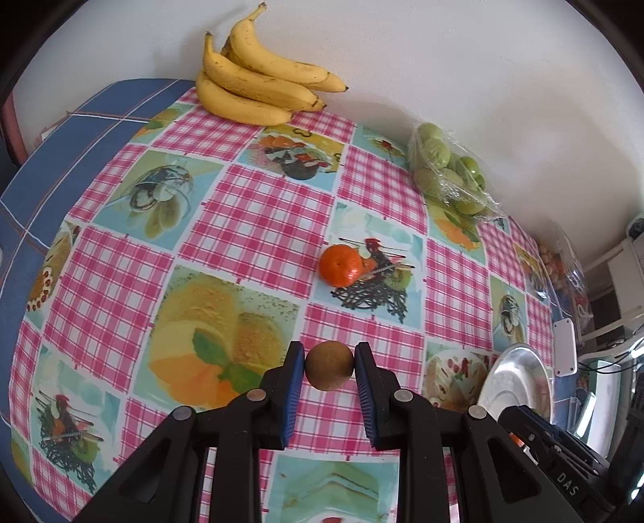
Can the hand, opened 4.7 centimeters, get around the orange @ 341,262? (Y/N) Y
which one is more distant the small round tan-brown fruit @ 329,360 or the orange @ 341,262 orange
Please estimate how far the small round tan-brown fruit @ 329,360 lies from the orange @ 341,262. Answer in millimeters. 106
